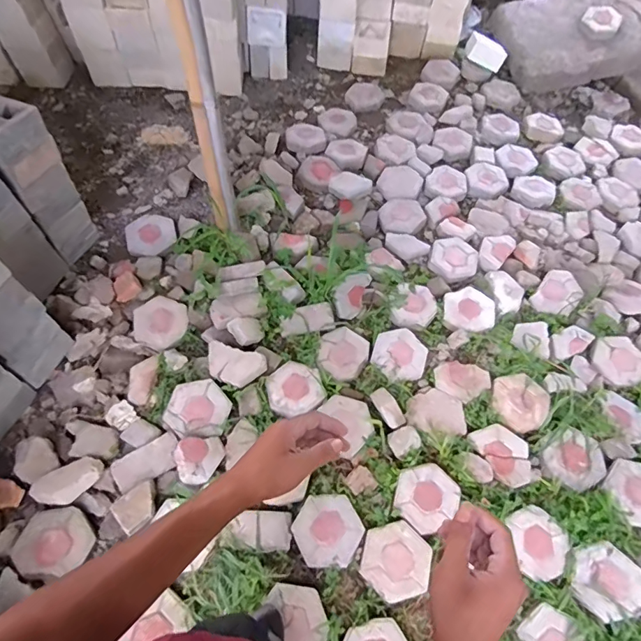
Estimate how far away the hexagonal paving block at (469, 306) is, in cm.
179.6
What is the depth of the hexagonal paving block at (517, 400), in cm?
159.1
